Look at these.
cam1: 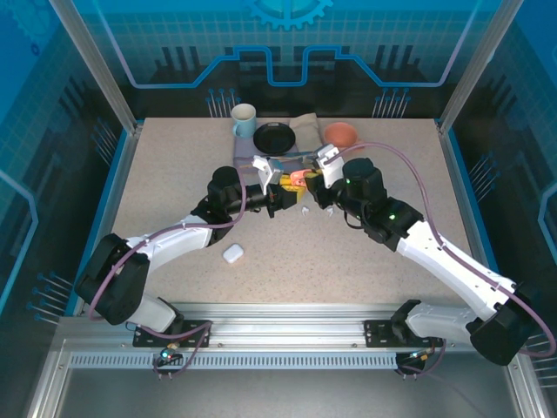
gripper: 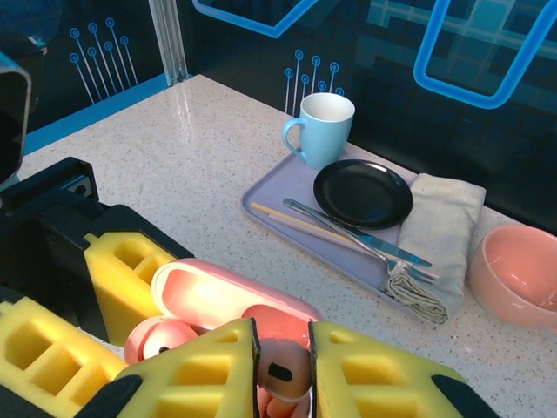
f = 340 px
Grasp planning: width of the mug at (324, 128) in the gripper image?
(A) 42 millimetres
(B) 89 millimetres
B
